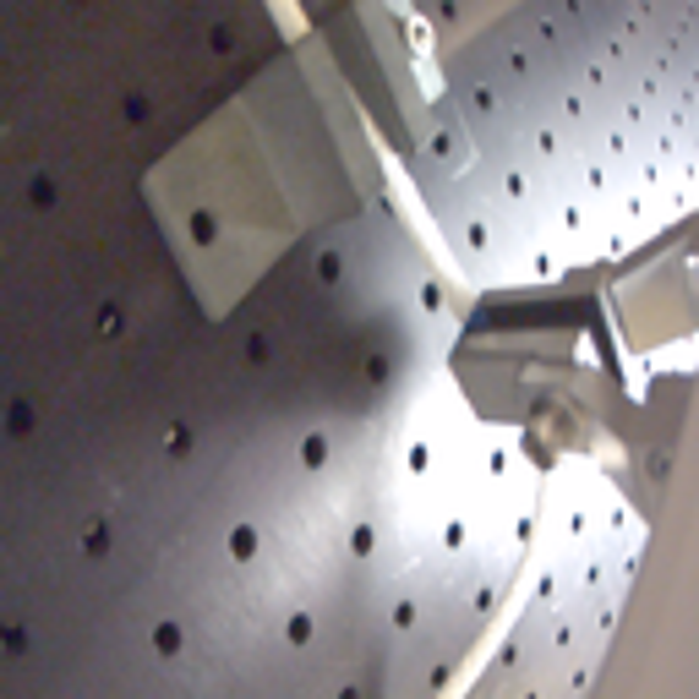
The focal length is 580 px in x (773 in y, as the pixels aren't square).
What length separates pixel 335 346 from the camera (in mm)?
143

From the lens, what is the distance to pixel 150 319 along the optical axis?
11.6 centimetres

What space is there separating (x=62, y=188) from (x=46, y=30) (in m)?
0.026

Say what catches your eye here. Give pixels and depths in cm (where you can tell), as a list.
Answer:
- bracket [275, 166]: 12.6 cm
- cable [521, 576]

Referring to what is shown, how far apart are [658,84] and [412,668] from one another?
0.240 metres

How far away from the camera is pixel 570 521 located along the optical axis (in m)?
0.208

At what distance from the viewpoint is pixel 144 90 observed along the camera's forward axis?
113 mm

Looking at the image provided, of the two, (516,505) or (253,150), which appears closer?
(253,150)

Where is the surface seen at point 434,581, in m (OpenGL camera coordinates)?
(0.024, -0.051, -0.165)

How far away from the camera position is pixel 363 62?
11.7cm

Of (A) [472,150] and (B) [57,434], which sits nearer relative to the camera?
(B) [57,434]

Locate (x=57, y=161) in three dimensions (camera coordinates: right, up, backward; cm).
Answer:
(-6.0, 2.9, -10.3)

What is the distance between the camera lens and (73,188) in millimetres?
106

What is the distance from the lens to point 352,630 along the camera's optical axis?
148 millimetres

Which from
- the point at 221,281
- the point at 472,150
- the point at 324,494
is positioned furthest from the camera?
the point at 472,150

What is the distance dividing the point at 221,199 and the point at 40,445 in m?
0.055

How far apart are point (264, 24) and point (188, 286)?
0.052 m

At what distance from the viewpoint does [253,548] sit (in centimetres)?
13.2
